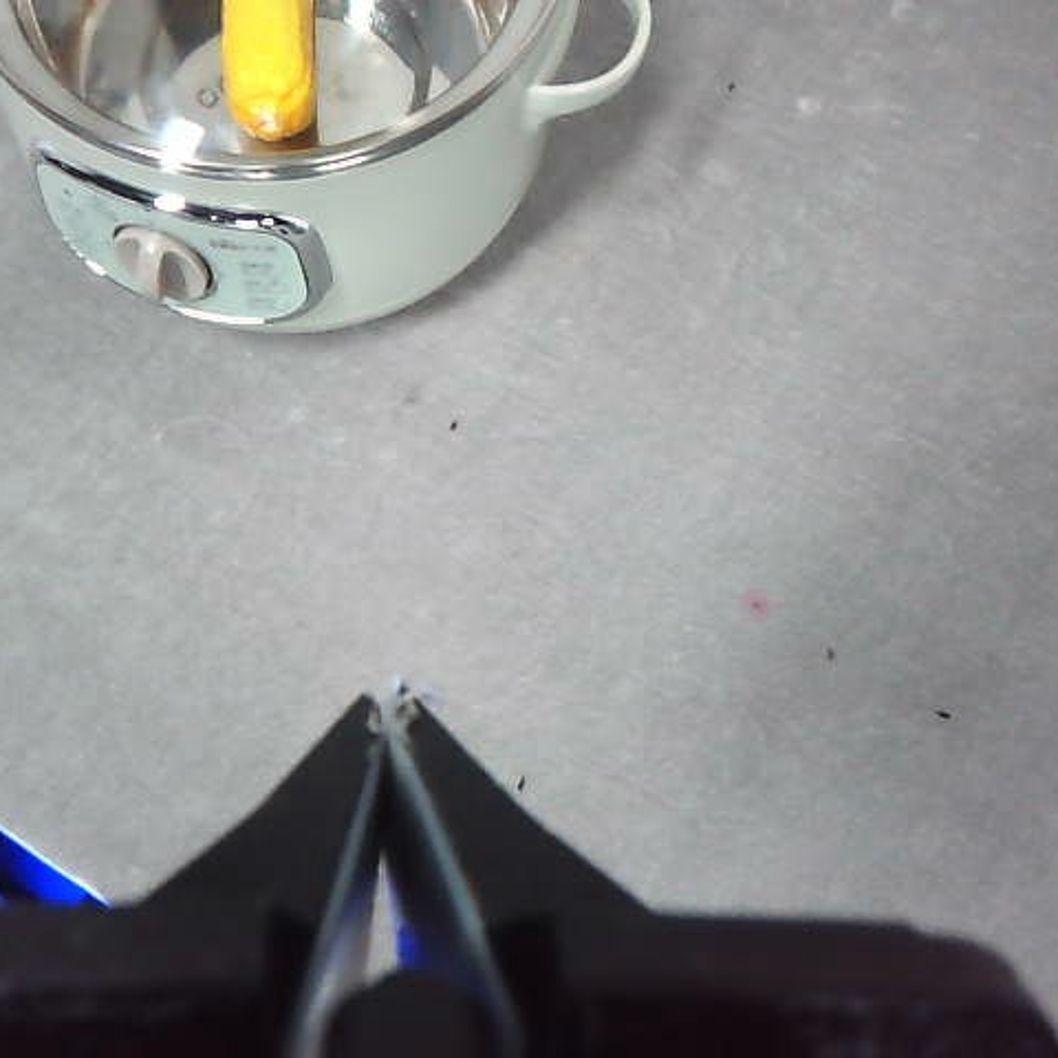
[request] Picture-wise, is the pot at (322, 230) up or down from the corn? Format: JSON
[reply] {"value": "down"}
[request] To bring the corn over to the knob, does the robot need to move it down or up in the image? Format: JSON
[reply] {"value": "down"}
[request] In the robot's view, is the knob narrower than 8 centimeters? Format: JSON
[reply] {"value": true}
